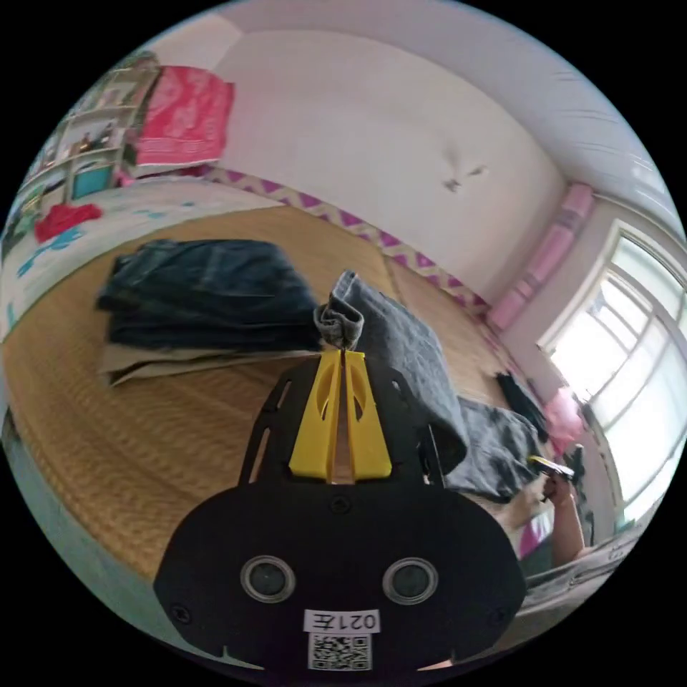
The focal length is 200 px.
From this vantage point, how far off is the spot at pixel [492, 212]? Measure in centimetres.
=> 193.5 cm
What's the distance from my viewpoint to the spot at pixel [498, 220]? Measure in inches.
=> 78.1 in
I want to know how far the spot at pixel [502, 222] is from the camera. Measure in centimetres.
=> 198.8 cm
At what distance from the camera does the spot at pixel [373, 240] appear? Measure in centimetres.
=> 235.1 cm
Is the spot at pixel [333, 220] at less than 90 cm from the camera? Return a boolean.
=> False
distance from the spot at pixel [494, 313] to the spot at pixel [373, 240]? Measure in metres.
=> 2.161 m
